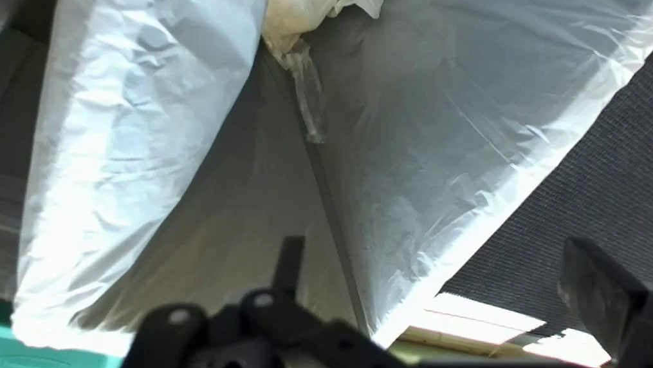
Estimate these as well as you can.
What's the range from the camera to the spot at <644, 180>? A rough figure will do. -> 1745mm.
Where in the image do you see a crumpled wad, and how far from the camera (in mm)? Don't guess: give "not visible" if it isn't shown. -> <303, 2>, 506mm
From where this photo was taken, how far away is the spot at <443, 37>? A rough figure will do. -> 399mm.
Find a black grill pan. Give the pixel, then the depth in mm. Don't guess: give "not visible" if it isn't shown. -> not visible
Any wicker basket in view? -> No.
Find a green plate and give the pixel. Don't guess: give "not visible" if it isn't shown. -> not visible
